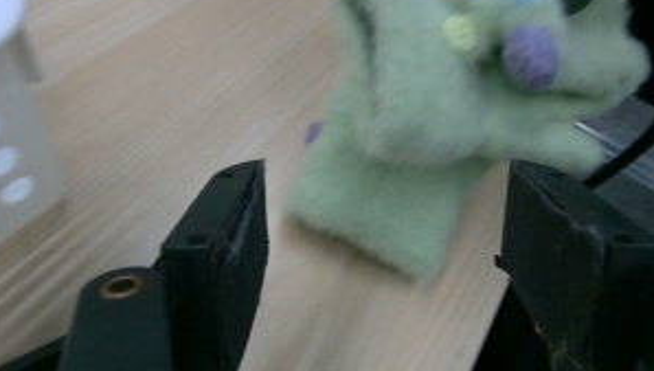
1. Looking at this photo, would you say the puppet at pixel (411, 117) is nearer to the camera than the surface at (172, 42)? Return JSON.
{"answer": true}
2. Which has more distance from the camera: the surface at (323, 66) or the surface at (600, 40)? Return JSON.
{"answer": "surface at (323, 66)"}
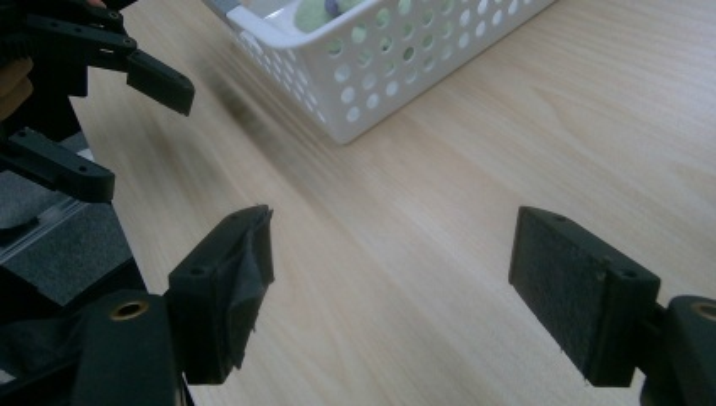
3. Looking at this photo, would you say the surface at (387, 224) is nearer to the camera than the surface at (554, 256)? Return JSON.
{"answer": false}
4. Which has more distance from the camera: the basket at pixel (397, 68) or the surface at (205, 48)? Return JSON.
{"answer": "surface at (205, 48)"}
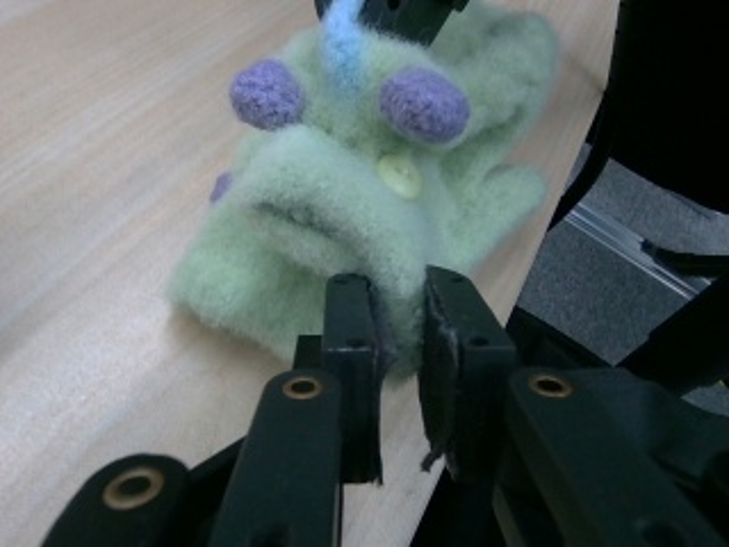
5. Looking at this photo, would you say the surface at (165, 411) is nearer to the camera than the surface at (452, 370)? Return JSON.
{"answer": false}
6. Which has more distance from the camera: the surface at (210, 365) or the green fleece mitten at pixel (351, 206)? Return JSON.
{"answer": "surface at (210, 365)"}
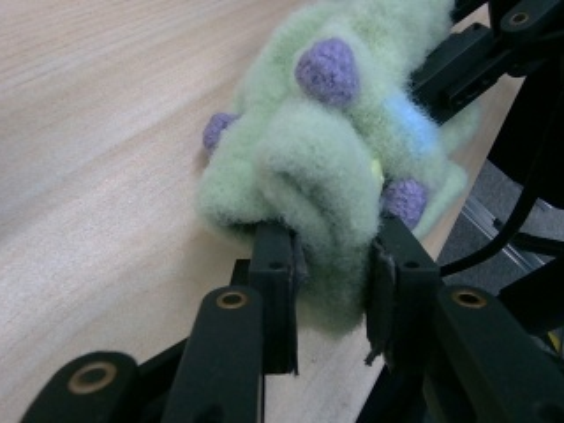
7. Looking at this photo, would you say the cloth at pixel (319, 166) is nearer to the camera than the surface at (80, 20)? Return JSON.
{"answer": true}
